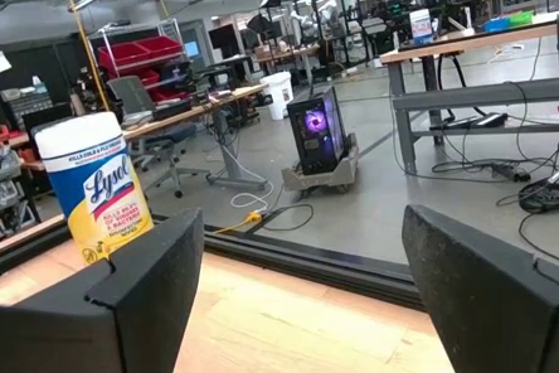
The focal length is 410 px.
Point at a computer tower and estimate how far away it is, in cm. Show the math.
Location: (315, 116)
Edge pixels: (310, 98), (327, 172)
Size in the image = √((327 - 310)² + (172 - 98)²) = 76 px
Physical size ≈ 47.9 cm
Depth = focal length · physical size / size in the image = 410 · 47.9 / 76 = 258.4 cm
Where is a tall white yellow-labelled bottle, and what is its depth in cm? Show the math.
Location: (82, 148)
Edge pixels: (59, 198), (133, 170)
Size in the image = √((133 - 59)² + (198 - 170)²) = 79 px
Physical size ≈ 9.7 cm
Depth = focal length · physical size / size in the image = 410 · 9.7 / 79 = 50.3 cm
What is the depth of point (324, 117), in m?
2.50
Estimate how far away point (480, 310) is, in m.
0.07
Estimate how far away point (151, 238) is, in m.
0.08
